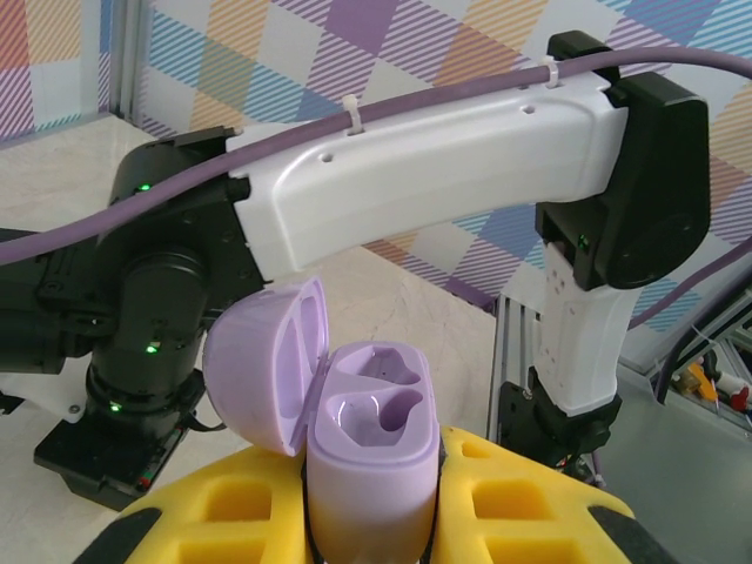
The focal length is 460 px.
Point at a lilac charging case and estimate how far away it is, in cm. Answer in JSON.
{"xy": [361, 405], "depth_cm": 7.5}
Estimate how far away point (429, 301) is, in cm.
70.9
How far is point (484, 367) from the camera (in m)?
0.643
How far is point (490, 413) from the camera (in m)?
0.582
